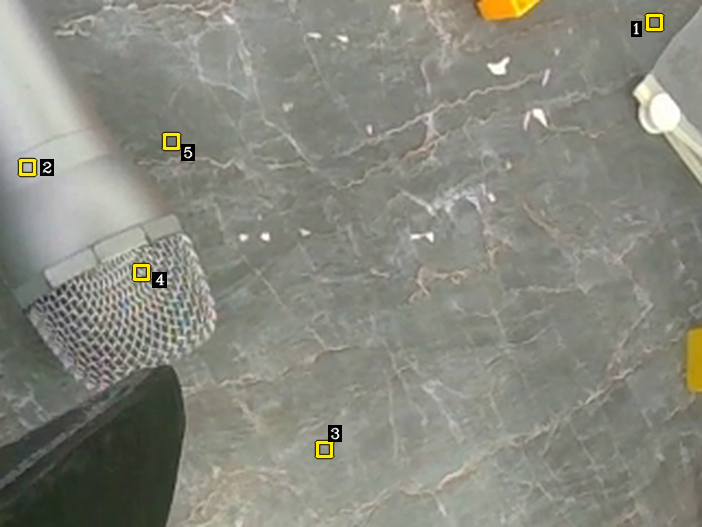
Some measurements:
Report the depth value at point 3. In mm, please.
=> 305
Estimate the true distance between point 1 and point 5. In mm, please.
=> 222
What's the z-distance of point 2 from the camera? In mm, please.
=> 247
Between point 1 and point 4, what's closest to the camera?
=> point 4
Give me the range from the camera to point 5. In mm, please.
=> 301
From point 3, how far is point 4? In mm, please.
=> 95
